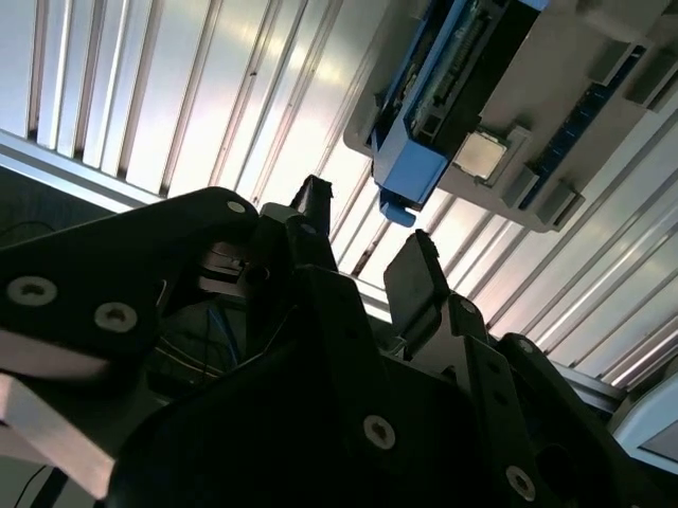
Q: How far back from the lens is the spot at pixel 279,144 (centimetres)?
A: The camera is 36.1 cm from the spot at pixel 279,144.
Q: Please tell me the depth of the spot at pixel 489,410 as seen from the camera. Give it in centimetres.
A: 8.3 cm from the camera.
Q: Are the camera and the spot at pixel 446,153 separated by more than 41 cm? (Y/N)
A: N
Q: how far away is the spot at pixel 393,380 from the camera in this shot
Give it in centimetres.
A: About 8.9 cm.
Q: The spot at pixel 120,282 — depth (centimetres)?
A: 7.4 cm from the camera.
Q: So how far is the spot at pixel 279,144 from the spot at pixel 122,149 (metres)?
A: It comes to 0.141 m.
